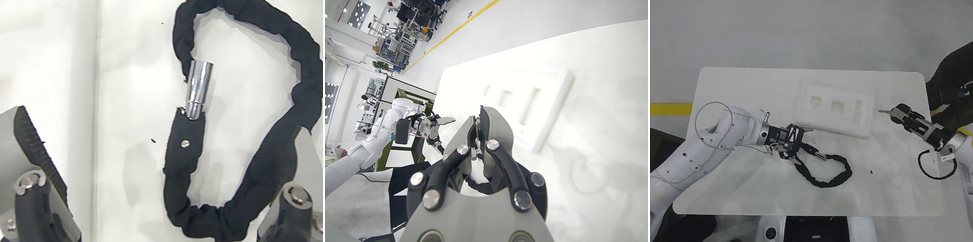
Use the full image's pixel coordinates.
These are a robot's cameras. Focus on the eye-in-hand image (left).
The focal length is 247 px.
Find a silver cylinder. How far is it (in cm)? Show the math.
Pixel: (196, 86)
Opposite edges: (191, 120), (202, 60)
Span in pixels = √((202 − 191)² + (120 − 60)²) = 61 px
Physical span ≈ 4.8 cm
Distance = focal length × physical span / span in pixels = 247 × 4.8 / 61 = 19.4 cm
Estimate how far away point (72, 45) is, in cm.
23.3
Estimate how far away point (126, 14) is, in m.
0.28
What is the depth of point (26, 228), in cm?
6.9
